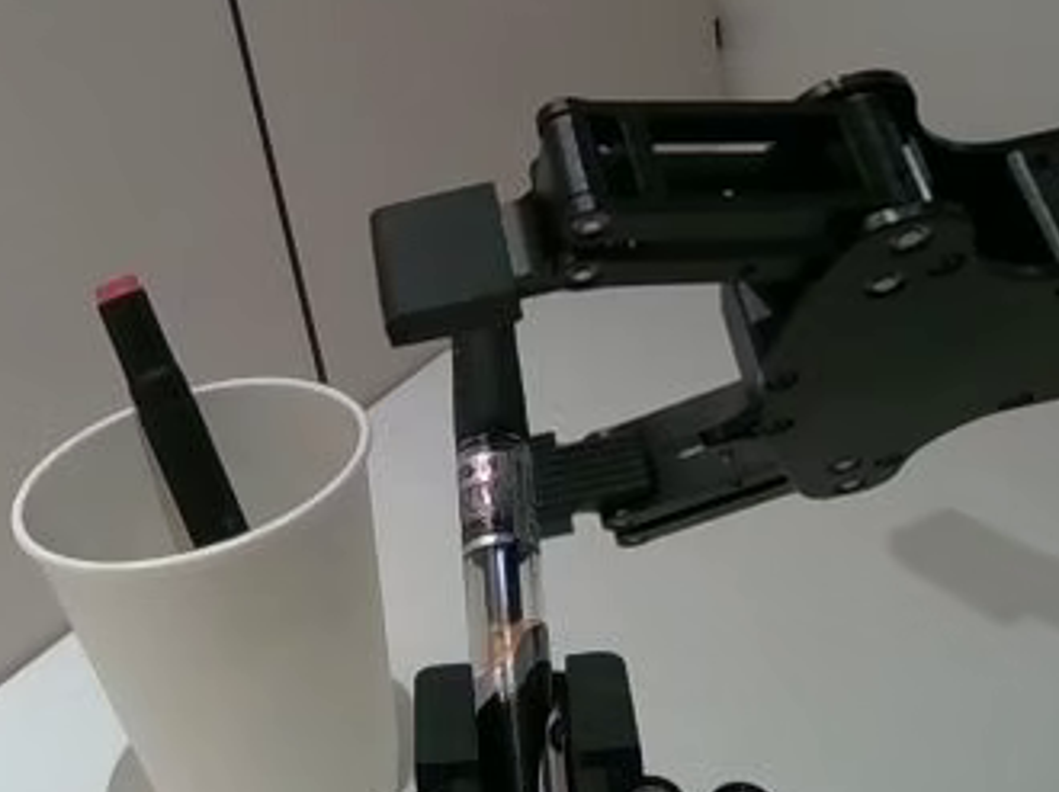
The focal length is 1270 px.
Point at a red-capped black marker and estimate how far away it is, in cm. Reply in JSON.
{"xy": [158, 386], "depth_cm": 33.2}
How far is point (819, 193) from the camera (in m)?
0.16
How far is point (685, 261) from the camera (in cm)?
16.2
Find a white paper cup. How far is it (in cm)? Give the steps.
Position in the image: (235, 652)
Endpoints: (108, 692), (372, 547)
Apparent size = sqrt((372 - 108)**2 + (692 - 547)**2) = 301 px
True size ~ 7.2 cm
Depth = focal length * true size / apparent size = 1270 * 7.2 / 301 = 30.4 cm
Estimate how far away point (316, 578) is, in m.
0.29
